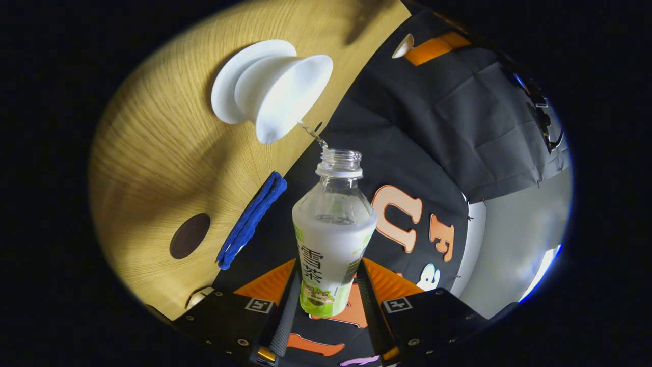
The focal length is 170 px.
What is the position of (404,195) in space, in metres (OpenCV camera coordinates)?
(0.359, 0.043, 0.698)

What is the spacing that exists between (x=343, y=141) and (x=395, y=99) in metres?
0.342

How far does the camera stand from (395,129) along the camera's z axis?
0.786 m

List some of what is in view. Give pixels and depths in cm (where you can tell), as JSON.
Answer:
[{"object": "bottle", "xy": [331, 229], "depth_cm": 8.4}, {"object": "cup", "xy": [285, 97]}, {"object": "towel", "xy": [252, 219]}, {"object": "coaster", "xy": [189, 236]}]

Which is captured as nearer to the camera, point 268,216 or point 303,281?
point 303,281

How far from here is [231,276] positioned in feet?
1.318

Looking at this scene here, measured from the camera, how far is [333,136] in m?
0.660

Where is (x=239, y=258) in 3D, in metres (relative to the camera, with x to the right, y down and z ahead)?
(-0.290, 0.264, 0.436)

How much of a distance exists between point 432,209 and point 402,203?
251mm

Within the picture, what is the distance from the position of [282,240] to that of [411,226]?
56.1cm

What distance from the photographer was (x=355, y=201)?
9.5 centimetres

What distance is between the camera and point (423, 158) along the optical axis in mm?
812

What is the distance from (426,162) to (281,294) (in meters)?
0.986

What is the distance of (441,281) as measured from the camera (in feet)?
2.058

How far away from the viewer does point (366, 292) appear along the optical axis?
0.087 m

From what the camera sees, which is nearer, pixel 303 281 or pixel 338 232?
pixel 338 232

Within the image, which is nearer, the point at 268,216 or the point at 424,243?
the point at 268,216

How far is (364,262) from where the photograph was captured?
12.3cm
